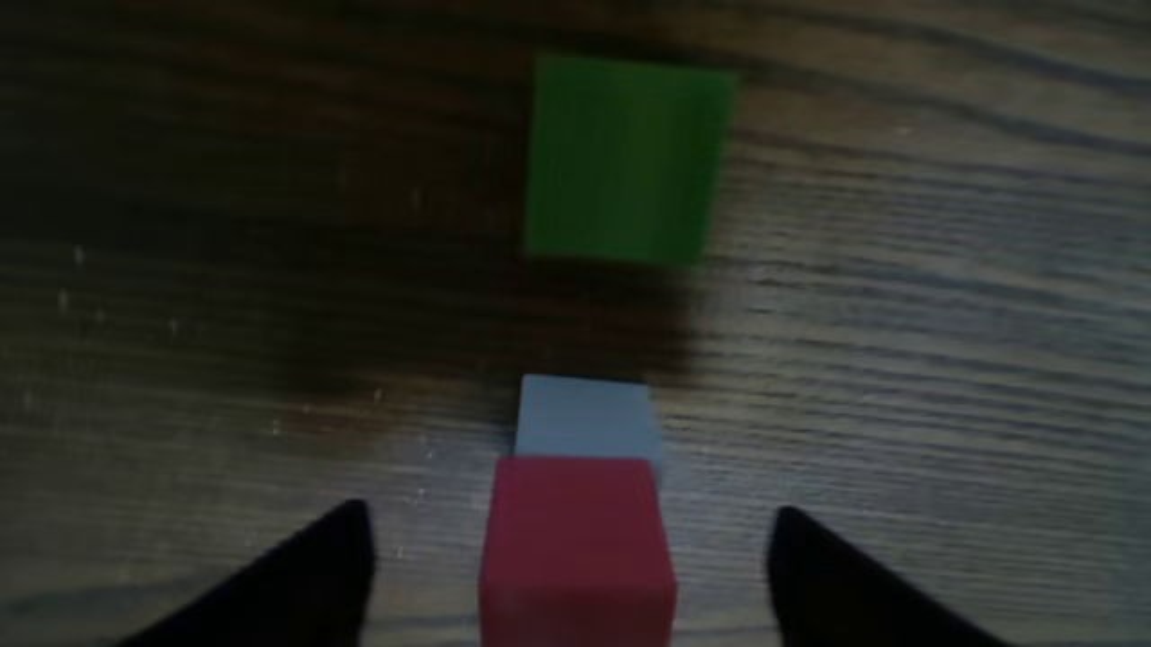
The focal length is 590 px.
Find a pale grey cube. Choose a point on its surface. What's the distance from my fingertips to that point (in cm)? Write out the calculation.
Where the fingertips would meet: pixel (564, 540), depth ≈ 9.6 cm
Pale grey cube: pixel (585, 417), depth ≈ 10.9 cm
Forward = object depth − fingertip depth = 10.9 − 9.6 = 1.3 cm
Right of the fingertips ≈ 0.4 cm
Down from the fingertips ≈ -1.8 cm
Total distance = √(forward² + right² + down²) = √(1.3² + 0.4² + (-1.8)²) = 2.3 cm
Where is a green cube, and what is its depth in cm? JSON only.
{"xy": [628, 160], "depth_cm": 7.8}
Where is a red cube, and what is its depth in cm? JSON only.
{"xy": [576, 550], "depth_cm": 7.8}
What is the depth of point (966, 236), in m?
0.11
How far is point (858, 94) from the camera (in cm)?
10.1
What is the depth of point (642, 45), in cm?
9.7
